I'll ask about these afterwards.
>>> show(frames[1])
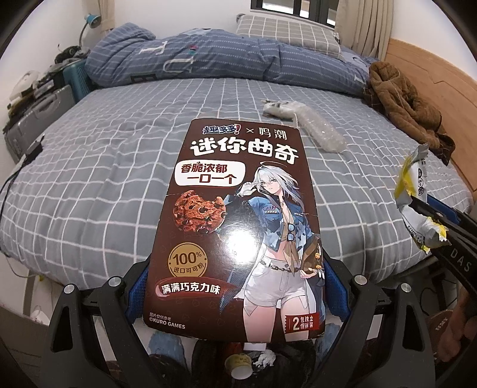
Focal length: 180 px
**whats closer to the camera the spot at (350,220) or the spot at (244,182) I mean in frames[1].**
the spot at (244,182)

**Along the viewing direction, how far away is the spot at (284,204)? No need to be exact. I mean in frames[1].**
10cm

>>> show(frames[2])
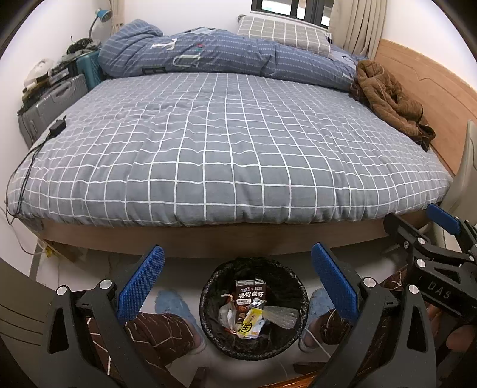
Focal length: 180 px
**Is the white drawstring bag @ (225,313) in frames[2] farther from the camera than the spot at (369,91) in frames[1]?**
no

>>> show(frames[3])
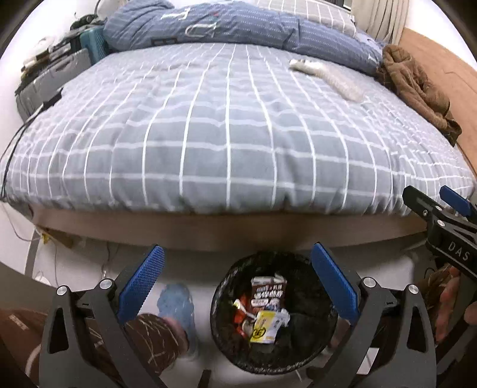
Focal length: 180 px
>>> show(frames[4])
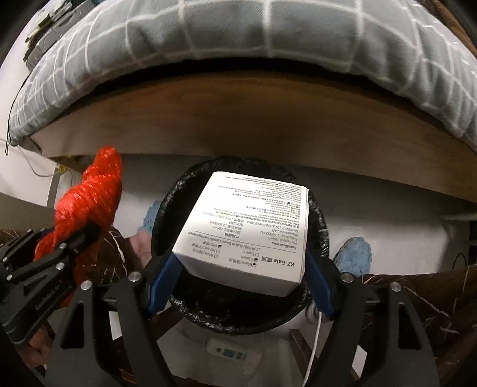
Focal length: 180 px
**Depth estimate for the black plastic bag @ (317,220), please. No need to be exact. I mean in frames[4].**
25cm

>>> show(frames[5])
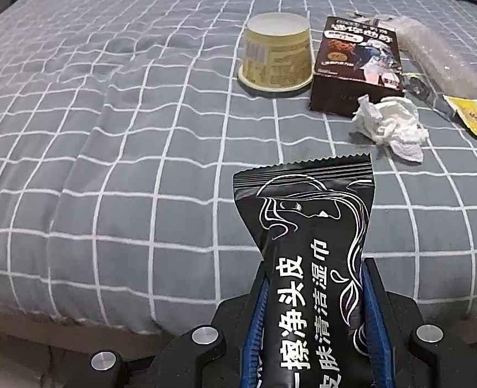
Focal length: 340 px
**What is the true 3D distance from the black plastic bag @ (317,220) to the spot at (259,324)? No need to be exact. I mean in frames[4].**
18cm

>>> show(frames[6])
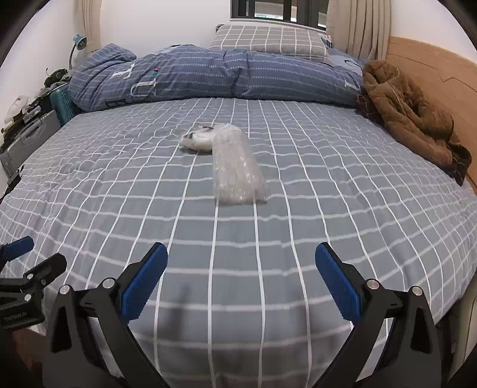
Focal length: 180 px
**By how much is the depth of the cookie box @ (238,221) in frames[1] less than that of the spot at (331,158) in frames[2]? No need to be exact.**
26cm

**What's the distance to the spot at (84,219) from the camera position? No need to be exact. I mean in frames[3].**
28cm

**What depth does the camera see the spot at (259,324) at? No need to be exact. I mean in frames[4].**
23cm

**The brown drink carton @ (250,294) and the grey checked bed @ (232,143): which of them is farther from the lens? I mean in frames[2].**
the brown drink carton

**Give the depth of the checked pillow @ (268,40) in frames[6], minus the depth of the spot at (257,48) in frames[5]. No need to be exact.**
35cm

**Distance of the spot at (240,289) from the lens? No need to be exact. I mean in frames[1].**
8cm

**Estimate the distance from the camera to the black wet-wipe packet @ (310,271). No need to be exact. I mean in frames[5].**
10cm

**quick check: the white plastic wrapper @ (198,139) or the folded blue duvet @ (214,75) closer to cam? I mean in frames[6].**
the white plastic wrapper

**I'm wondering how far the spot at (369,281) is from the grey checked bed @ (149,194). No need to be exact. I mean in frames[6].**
28cm

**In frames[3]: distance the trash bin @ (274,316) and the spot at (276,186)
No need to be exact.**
41cm

